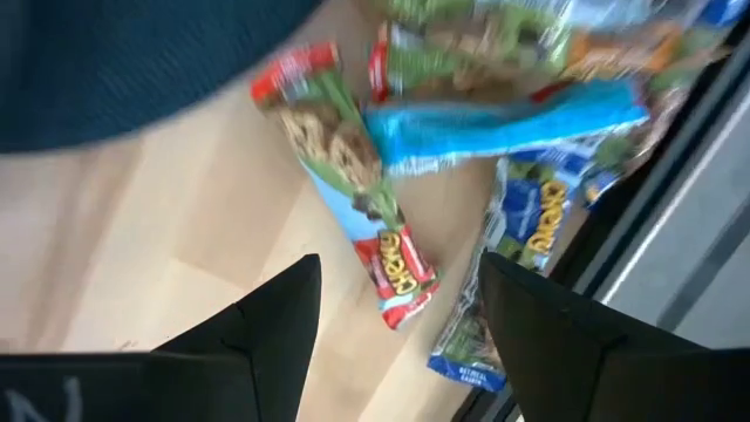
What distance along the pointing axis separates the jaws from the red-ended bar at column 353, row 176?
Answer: 6.1 cm.
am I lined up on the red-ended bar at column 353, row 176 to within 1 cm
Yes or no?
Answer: No.
